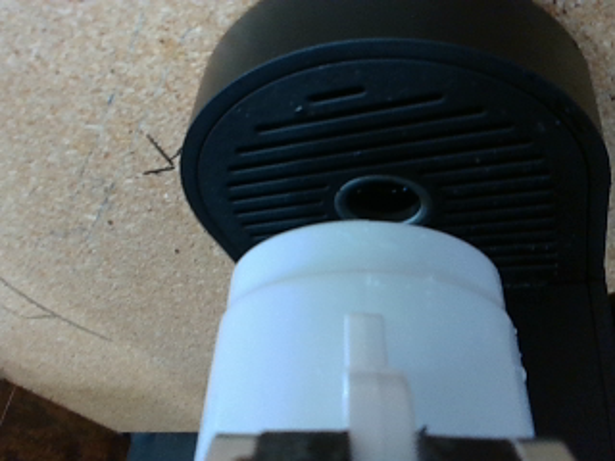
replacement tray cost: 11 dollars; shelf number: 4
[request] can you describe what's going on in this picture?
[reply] a white, cup-like container is near the bottom of the view, in front of a black slotted tray with a round hole in it. they're over a speckled tan surface that looks like particle board, with some dark pen or pencil marks on it.
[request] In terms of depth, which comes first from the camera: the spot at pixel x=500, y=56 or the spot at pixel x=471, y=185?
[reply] The spot at pixel x=500, y=56
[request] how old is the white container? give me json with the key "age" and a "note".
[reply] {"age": null, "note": "can't tell how old it is from a photo"}
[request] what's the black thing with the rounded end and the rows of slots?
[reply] it looks like the drip tray part of a coffee machine.
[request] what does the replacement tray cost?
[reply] 11 dollars
